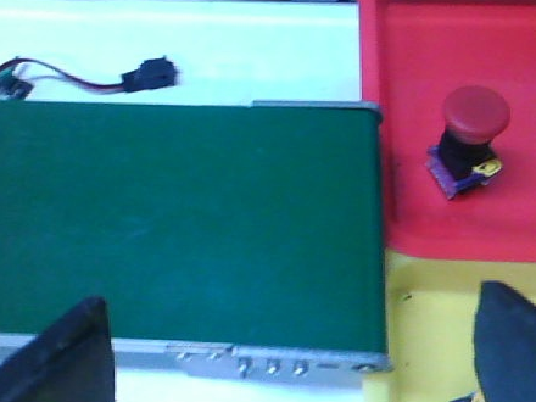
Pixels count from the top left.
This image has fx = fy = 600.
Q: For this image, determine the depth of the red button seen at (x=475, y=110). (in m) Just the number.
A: 0.351
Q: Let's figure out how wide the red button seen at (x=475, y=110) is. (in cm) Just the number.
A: 3.7
